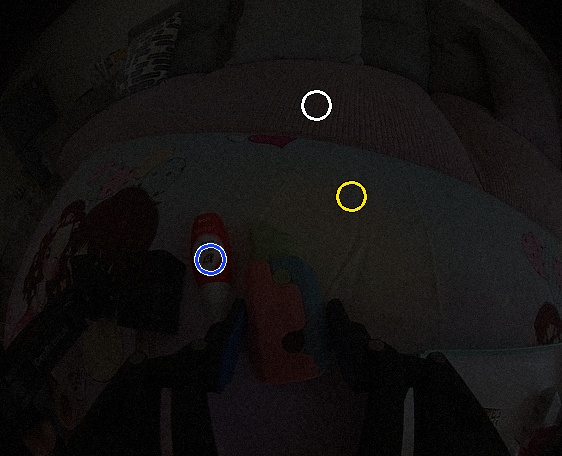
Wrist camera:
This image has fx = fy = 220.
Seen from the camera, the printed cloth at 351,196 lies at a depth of 0.161 m.
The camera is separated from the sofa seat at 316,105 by 0.270 m.
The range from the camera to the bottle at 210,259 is 0.126 m.
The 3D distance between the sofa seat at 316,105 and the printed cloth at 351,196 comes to 0.204 m.
